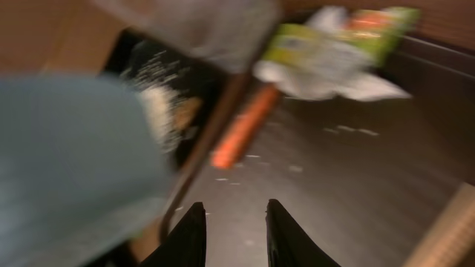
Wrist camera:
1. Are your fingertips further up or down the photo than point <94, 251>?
Up
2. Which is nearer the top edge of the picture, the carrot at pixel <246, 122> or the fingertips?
The carrot at pixel <246, 122>
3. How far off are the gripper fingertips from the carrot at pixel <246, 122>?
Around 224 millimetres
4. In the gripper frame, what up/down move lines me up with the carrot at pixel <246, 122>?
Down by 48 millimetres
